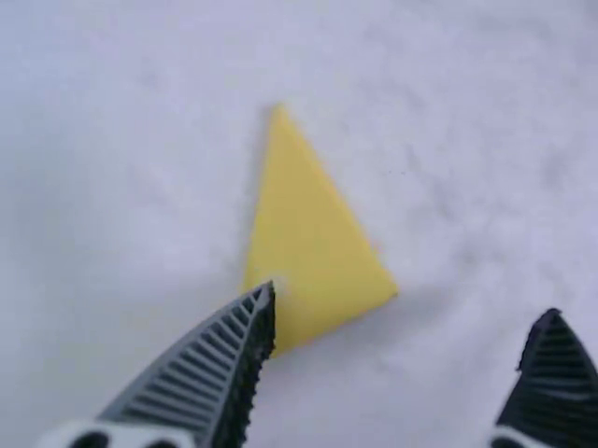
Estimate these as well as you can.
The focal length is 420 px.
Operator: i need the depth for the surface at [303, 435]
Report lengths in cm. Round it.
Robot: Approximately 18 cm.
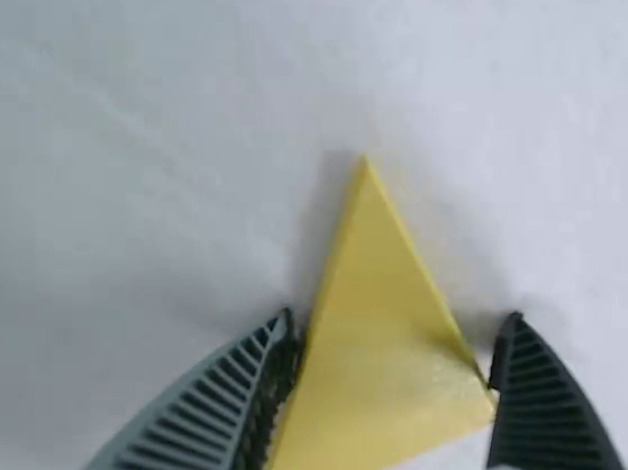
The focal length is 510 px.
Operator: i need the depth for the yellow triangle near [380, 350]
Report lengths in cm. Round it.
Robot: Approximately 12 cm.
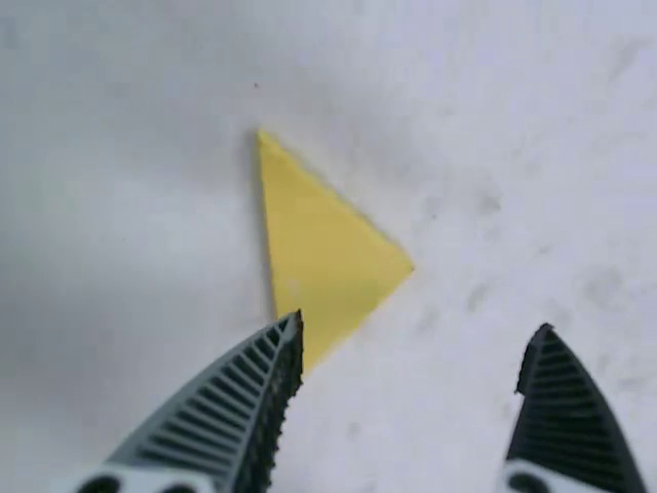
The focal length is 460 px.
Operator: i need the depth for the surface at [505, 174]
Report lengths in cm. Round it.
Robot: Approximately 16 cm.
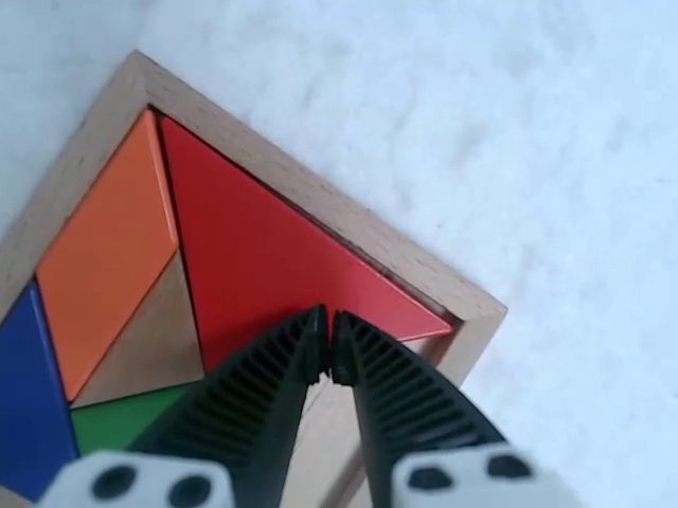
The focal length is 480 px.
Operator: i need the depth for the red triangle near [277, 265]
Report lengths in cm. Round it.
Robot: Approximately 13 cm.
